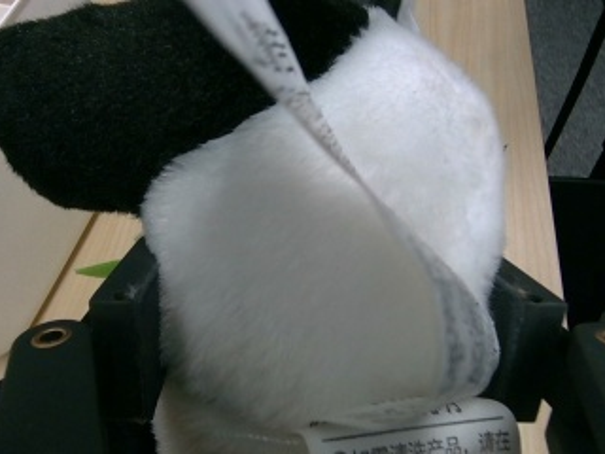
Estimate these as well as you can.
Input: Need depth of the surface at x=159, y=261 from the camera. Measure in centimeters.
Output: Roughly 7.7 centimeters.
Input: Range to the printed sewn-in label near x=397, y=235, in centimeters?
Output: Its depth is about 7.0 centimeters.
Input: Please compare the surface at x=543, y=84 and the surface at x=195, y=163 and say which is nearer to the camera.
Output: The surface at x=195, y=163, by the look of it.
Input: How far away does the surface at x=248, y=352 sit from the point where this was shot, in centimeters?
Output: Close to 7.2 centimeters.
